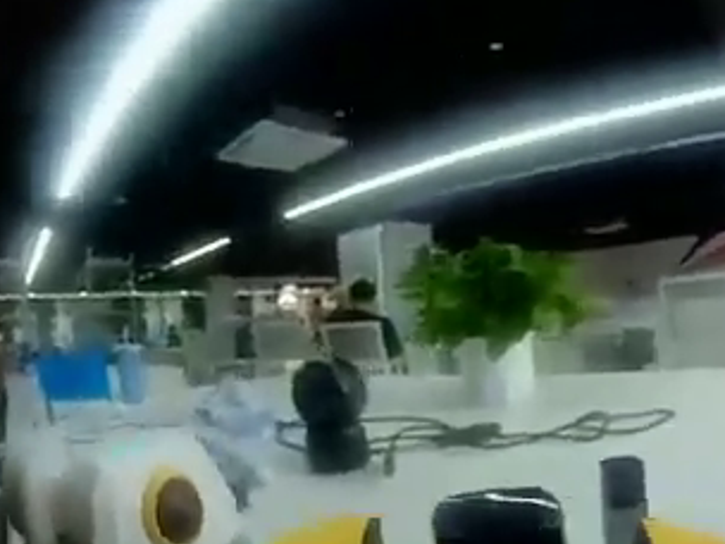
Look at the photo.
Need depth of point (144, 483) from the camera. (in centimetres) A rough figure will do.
15 centimetres
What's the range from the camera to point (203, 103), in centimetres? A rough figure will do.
376 centimetres
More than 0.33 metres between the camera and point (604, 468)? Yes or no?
no
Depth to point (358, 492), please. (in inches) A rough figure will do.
20 inches
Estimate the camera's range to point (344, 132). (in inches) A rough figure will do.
168 inches
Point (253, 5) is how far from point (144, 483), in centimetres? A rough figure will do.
313 centimetres
